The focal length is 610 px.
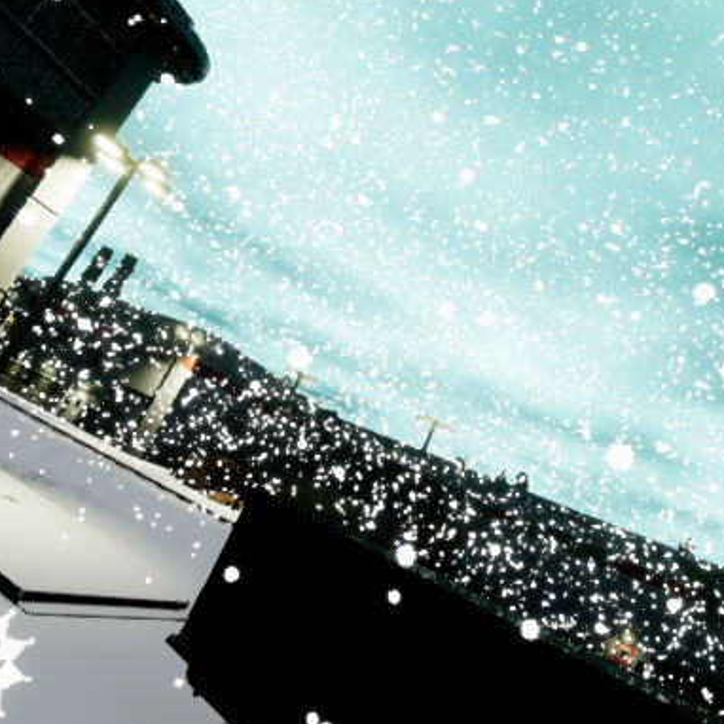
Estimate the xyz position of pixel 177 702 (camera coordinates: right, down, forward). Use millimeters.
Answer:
(-2964, 5560, 10696)

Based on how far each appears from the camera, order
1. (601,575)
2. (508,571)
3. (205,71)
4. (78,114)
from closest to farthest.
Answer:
(78,114) < (205,71) < (601,575) < (508,571)

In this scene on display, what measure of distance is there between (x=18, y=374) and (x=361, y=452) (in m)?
31.9

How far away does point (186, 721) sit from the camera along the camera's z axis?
10.2m

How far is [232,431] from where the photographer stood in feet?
183

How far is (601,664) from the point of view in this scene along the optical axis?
6105 millimetres

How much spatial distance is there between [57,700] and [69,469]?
2285cm

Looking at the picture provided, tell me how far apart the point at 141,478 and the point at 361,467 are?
63.7ft

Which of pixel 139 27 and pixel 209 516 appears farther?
pixel 209 516

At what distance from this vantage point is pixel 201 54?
60.9 ft

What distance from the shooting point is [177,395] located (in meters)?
49.0

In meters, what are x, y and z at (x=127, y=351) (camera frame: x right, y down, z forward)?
(-19.40, -1.06, 53.35)

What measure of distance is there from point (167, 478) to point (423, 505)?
813 inches

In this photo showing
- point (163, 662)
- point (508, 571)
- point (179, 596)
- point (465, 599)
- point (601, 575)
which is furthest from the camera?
point (508, 571)

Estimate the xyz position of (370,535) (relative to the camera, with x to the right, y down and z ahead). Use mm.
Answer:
(873, 12503, 45174)

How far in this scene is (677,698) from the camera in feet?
20.1

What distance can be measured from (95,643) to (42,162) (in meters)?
12.5

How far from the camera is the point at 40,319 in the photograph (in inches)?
2274

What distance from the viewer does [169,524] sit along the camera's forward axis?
27.4 metres

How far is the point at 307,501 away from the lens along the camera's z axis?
48362 millimetres

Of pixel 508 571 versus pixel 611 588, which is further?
pixel 508 571

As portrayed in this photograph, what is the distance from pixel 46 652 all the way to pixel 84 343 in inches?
1710

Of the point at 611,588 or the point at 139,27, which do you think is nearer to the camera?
the point at 139,27
